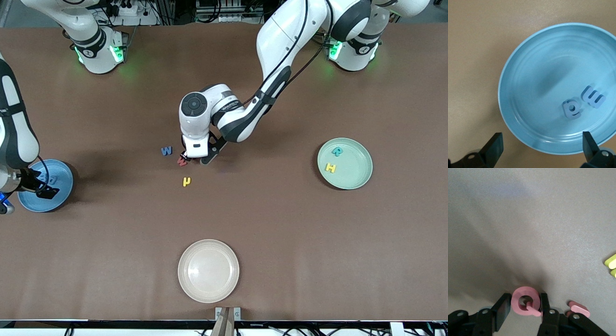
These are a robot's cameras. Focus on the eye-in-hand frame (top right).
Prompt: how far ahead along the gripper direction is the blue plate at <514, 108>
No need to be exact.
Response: 4 cm

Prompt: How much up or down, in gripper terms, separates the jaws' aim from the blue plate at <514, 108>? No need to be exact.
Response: 2 cm up

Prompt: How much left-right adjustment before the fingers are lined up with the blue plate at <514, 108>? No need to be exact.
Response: 4 cm left

